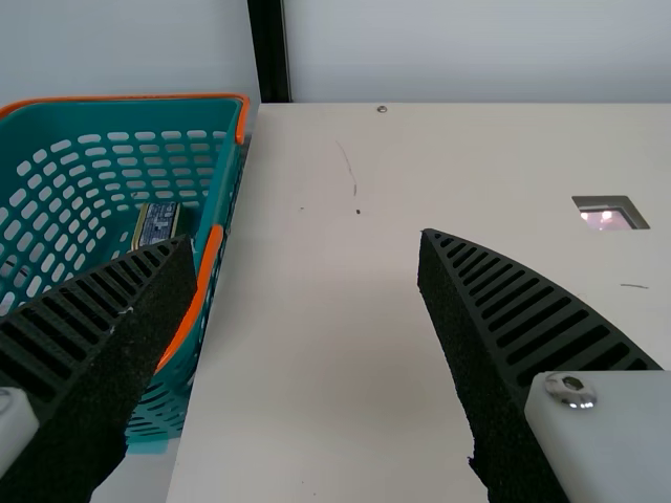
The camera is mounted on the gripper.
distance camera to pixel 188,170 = 55.4 cm
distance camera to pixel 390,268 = 37.3 cm
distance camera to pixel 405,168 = 46.7 cm
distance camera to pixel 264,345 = 32.3 cm
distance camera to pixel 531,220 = 41.3 cm
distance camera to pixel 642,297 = 35.2 cm
